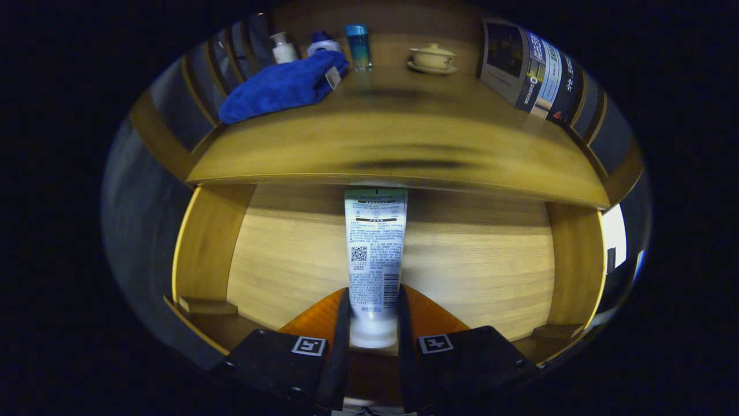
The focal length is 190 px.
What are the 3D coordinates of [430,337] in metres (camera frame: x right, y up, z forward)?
(0.025, -0.062, 0.064)

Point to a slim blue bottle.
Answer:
[358,45]

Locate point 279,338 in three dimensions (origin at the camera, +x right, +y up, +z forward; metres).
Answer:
(-0.043, -0.064, 0.060)

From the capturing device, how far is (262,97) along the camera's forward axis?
0.17 metres

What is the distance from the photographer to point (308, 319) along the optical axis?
89mm

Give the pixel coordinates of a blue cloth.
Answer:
(277, 86)

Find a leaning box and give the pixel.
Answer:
(528, 72)

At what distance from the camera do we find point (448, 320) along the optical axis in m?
0.08

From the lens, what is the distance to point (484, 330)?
0.205 feet

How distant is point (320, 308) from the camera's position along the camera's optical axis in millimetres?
106

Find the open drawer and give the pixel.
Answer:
[277,260]

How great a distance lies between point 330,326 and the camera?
8.5cm

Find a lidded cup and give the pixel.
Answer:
(432,56)

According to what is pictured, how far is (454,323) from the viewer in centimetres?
8.0

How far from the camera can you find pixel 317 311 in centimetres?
10.1
